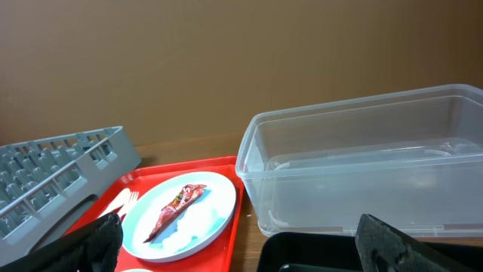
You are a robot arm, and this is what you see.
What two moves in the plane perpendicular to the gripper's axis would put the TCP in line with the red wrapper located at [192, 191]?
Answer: 8.4 centimetres to the left, 19.5 centimetres down.
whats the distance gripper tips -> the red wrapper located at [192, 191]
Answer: 34.8 centimetres.
